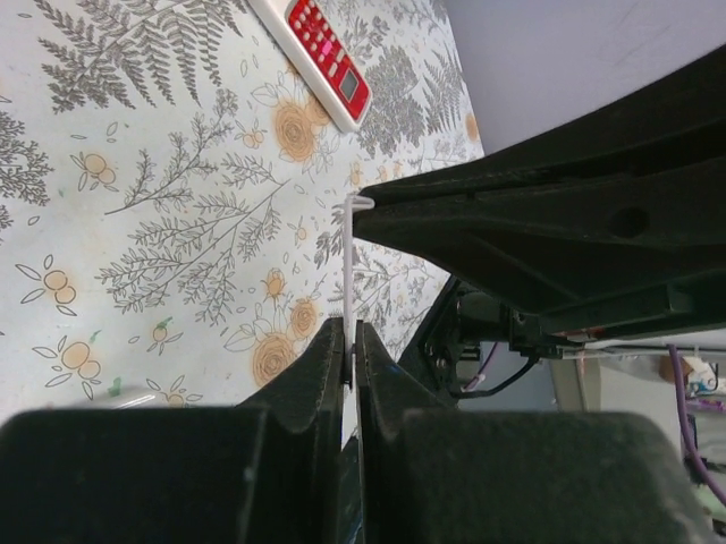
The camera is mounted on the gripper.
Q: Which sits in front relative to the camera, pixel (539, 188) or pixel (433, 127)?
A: pixel (539, 188)
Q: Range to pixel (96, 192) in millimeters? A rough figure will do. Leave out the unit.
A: 221
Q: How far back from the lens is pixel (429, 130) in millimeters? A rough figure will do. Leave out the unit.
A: 517
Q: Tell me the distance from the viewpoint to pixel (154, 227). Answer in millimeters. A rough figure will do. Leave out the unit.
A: 245
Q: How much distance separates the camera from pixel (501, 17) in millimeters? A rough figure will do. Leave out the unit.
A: 589
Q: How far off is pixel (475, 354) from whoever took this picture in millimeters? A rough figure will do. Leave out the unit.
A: 579
